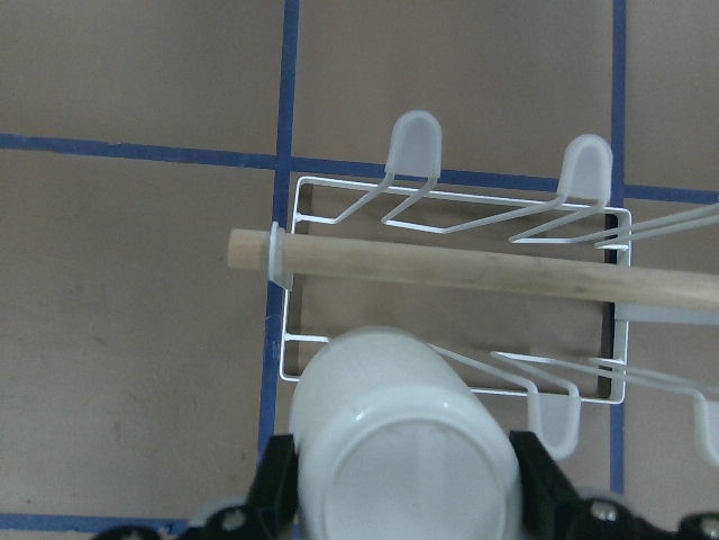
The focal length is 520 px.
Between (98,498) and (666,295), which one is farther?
(98,498)

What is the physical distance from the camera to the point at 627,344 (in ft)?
1.17

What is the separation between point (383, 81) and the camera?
357 millimetres

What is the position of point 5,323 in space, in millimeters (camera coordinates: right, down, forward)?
(-227, 36, 325)

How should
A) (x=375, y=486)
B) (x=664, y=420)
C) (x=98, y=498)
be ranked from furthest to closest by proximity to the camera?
(x=664, y=420) → (x=98, y=498) → (x=375, y=486)

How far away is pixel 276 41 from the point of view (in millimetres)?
353

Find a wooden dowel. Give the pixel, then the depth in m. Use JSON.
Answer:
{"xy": [472, 270], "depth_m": 0.176}

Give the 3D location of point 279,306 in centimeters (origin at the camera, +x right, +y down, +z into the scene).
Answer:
(-5.7, 2.6, 34.0)

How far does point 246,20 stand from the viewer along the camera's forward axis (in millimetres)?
352

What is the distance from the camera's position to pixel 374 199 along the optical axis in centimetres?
35.0

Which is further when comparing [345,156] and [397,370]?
[345,156]

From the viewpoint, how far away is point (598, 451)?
1.148 feet

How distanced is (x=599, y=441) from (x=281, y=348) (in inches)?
8.77

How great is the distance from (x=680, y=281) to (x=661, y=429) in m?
0.22

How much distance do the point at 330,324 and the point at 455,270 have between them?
0.585 ft

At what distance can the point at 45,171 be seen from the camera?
0.33 m

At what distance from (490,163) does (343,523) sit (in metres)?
0.28

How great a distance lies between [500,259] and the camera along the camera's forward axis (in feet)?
0.58
